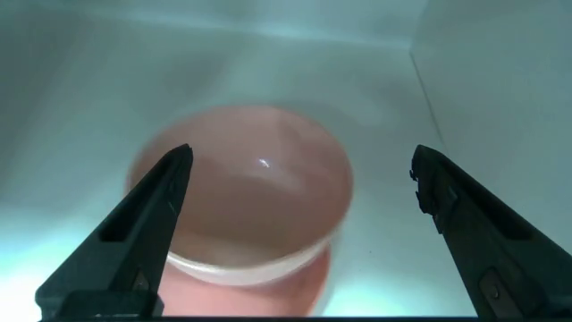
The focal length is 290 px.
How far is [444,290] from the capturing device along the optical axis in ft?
0.677

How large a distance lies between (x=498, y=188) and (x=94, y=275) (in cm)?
26.8

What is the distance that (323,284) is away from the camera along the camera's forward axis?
0.629ft

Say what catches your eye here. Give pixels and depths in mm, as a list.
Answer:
- plate (307, 291): 190 mm
- bowl (259, 187): 247 mm

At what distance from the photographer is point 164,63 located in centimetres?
42.8

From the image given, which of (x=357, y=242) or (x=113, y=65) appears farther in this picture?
(x=113, y=65)

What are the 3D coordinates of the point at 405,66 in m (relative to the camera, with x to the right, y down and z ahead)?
(0.187, -0.149, 0.447)

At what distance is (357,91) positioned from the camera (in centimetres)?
39.3

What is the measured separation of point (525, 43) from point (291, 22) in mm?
366

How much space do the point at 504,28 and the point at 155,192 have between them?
0.308 meters

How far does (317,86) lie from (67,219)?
0.312 metres

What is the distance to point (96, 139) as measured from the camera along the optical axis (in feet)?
1.018

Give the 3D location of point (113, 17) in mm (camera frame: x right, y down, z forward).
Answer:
(-305, -265, 527)

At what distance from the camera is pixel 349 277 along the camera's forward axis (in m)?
0.212

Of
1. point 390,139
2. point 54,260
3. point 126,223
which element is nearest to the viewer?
point 126,223

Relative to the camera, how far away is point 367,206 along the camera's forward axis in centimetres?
25.7

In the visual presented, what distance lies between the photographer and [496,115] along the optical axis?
0.802ft

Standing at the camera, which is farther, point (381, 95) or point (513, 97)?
point (381, 95)
